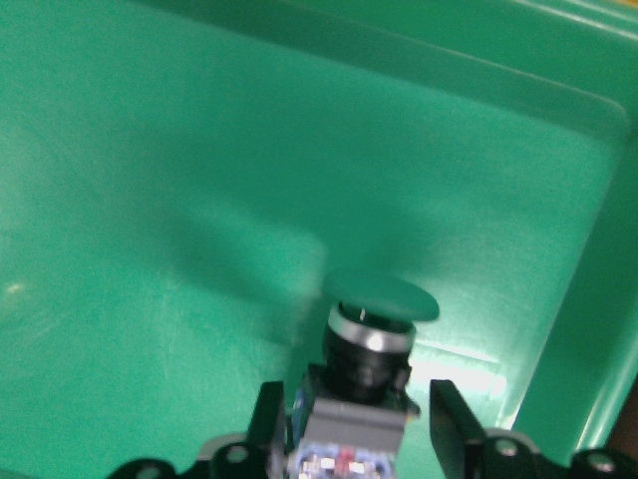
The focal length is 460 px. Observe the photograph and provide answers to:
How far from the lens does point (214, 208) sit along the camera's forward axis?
17.5 centimetres

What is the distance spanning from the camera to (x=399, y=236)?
17.6cm

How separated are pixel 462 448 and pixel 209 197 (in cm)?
11.9

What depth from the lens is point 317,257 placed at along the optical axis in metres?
0.178

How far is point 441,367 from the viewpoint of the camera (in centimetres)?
18.6

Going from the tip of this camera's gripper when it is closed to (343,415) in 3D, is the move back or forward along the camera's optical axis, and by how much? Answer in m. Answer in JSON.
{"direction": "back", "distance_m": 0.029}

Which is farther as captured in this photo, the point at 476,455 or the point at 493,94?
the point at 493,94

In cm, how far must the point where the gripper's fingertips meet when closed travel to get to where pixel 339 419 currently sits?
3.1

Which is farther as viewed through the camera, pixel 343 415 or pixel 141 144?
pixel 141 144

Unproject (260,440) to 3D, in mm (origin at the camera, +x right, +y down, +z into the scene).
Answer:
(-16, 52, 118)

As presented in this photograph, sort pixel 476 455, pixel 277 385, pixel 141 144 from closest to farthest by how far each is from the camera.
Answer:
1. pixel 476 455
2. pixel 277 385
3. pixel 141 144

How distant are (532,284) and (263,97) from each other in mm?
125

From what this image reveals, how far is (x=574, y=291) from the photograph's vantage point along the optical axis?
17.6 centimetres

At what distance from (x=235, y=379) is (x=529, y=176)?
0.140m

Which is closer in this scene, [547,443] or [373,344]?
[373,344]

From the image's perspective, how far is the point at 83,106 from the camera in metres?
0.169

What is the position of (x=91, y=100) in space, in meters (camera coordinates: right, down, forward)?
(-0.086, -0.050, 0.169)

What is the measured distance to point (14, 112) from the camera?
0.557 feet

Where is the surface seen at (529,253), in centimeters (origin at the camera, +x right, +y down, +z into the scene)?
(7.9, 0.7, 17.7)

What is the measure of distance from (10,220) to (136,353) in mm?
71

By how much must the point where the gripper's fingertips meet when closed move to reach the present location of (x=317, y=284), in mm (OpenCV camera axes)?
(-14, -41, 20)

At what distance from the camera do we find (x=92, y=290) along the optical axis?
0.182 meters

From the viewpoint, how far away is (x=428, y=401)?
0.618ft

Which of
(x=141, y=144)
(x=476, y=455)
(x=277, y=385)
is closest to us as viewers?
(x=476, y=455)

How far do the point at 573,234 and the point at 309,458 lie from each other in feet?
0.413

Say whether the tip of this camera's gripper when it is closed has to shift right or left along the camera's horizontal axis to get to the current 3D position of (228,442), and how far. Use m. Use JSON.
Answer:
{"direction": "left", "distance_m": 0.036}

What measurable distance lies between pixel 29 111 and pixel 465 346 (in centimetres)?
18.9
